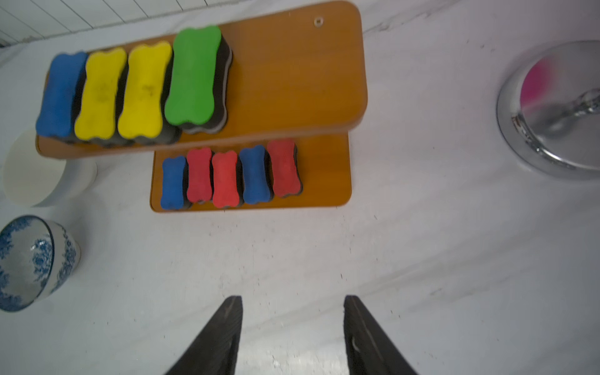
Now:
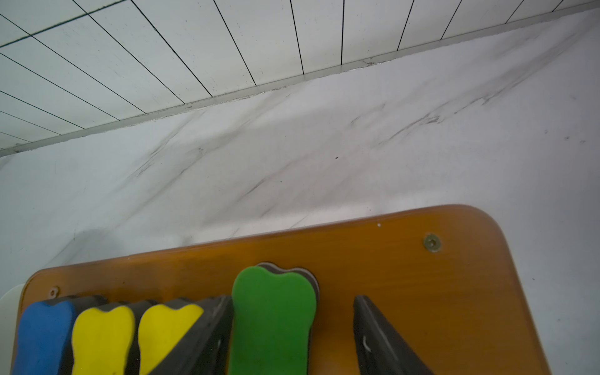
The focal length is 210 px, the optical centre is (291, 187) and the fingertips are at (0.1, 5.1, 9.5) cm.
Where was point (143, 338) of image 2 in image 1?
[131, 59]
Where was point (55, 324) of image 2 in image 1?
[73, 62]
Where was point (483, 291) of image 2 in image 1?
[341, 45]
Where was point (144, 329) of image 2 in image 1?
[132, 57]
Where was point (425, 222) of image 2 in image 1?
[316, 10]
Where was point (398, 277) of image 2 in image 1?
[294, 42]
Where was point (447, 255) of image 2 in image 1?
[325, 28]
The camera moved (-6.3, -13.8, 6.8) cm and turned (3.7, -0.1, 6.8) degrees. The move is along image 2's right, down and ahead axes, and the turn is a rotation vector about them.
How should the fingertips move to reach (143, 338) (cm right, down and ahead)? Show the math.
In image 1: (131, 59)
Lens distortion: small, but non-square pixels can throw off triangulation
Depth ≈ 10.4 cm
Right of the camera ≈ -7.3 cm
Down from the camera ≈ 7.0 cm
Offset = (right, down, depth) − fingertips = (-7.3, 7.0, 10.4) − (0.1, 5.1, 9.5) = (-7.4, 1.9, 0.9) cm
Between the fingers? no
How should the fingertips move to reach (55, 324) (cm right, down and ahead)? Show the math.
In image 1: (73, 62)
Lens distortion: small, but non-square pixels can throw off triangulation
Depth ≈ 11.8 cm
Right of the camera ≈ -13.4 cm
Down from the camera ≈ 7.2 cm
Offset = (right, down, depth) − fingertips = (-13.4, 7.2, 11.8) − (0.1, 5.1, 9.5) = (-13.5, 2.1, 2.3) cm
Between the fingers? no
